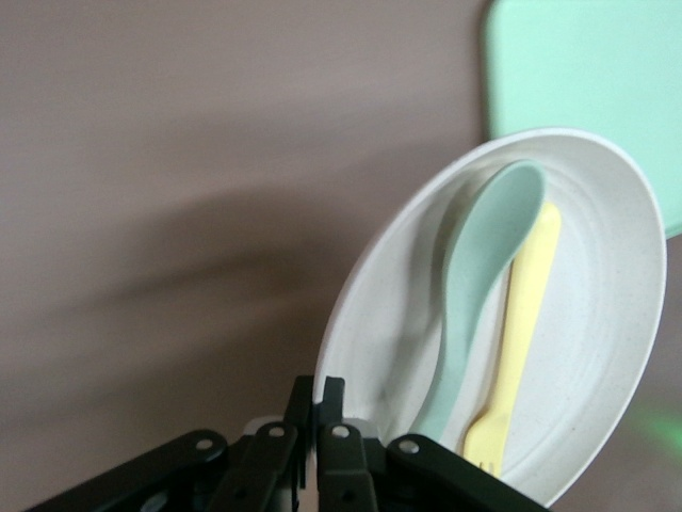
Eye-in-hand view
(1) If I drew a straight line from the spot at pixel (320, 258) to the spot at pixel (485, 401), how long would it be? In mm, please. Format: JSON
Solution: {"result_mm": 141}
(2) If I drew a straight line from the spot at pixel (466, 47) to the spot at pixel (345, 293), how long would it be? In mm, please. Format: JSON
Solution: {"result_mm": 263}
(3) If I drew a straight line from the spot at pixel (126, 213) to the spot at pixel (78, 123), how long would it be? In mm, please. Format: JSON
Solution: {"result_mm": 51}
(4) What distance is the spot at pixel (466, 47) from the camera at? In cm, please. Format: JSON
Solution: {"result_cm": 31.5}
